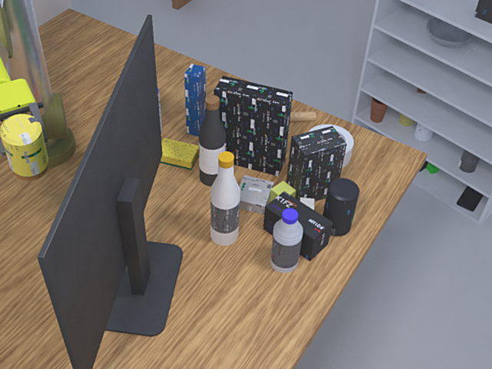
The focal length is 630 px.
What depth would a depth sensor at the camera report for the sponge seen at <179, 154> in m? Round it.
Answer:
1.5
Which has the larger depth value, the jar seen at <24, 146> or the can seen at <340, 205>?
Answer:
can
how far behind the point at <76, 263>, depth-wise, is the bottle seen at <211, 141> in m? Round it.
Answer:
0.5
